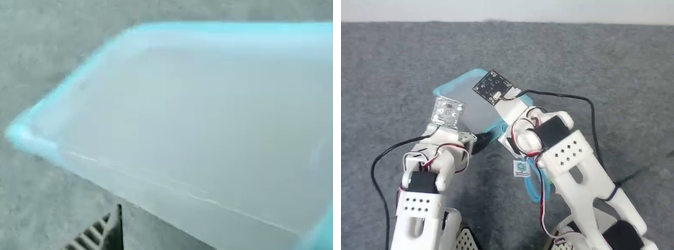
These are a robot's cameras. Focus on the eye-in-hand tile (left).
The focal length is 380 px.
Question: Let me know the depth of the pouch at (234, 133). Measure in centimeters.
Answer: 20.4 centimeters.

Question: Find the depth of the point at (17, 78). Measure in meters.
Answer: 0.262 meters.

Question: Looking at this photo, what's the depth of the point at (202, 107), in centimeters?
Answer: 21.5 centimeters.

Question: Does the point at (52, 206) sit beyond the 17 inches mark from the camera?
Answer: No.

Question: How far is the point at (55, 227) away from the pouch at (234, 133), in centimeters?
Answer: 11.2 centimeters.

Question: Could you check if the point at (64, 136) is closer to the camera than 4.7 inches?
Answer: No.

